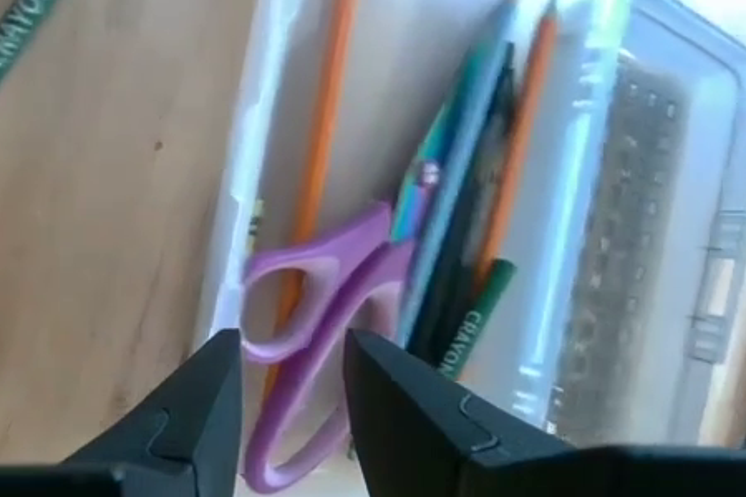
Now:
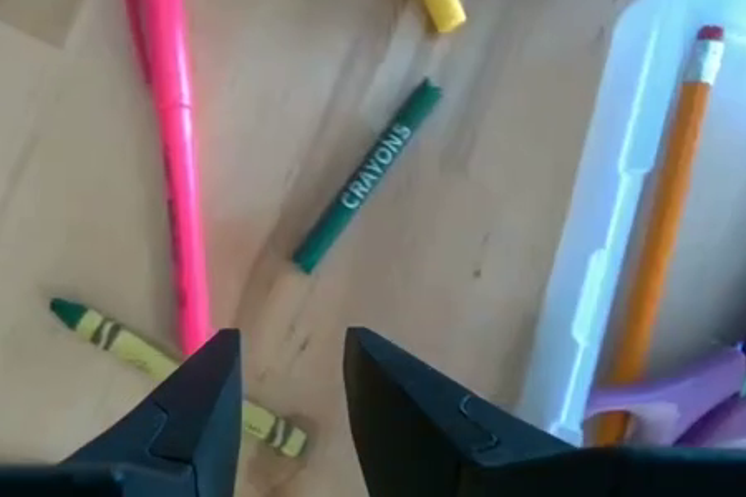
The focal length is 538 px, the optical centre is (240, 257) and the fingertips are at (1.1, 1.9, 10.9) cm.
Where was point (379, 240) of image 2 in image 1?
[40, 107]
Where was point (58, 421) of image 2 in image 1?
out of view
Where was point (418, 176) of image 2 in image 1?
[81, 32]
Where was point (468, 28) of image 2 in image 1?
out of view
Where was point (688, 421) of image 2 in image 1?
[347, 270]
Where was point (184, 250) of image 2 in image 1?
out of view
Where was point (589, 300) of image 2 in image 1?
[247, 156]
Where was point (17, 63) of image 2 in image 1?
out of view
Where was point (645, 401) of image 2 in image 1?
[311, 257]
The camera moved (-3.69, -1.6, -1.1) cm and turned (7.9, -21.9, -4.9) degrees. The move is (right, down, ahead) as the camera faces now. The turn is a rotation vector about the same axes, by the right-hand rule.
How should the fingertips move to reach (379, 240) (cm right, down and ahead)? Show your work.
Same point in image 1: (40, 107)
Lens distortion: small
With the camera's turn undone = (40, 107) rotated by (-7.9, 21.9, 4.9) degrees = (266, 185)
Parallax in x = 266 - 379 = -113 px
Pixels from centre = 266 - 240 = 26 px
Depth = (focal length * move right - pixels from centre * move ahead) / parallax = (538 * (-3.69) - 26 * (-1.1)) / (-113) = (-1985.22 - (-28.6)) / (-113) = -1956.62 / (-113) = 17.3 cm
Right of the camera = (x - centre x) * depth / focal length = (379 - 240) * 17.3 / 538 = 4.5 cm
Down from the camera = (y - centre y) * depth / focal length = (240 - 257) * 17.3 / 538 = -0.5 cm
Offset = (right, down, depth) - fingertips = (4.5, -0.5, 17.3) - (1.1, 1.9, 10.9) = (3.4, -2.4, 6.4) cm
Between the fingers? no
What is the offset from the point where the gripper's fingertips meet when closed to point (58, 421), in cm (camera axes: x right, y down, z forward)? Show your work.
Same point in image 1: out of view, so can't triangulate
Depth by eye: about 16.5 cm
Right of the camera = (x - centre x) * depth / focal length = (58 - 240) * 16.5 / 538 = -5.6 cm
Down from the camera = (y - centre y) * depth / focal length = (421 - 257) * 16.5 / 538 = 5.0 cm
Offset = (right, down, depth) - fingertips = (-5.6, 5.0, 16.5) - (1.1, 1.9, 10.9) = (-6.7, 3.1, 5.6) cm
Between the fingers? no
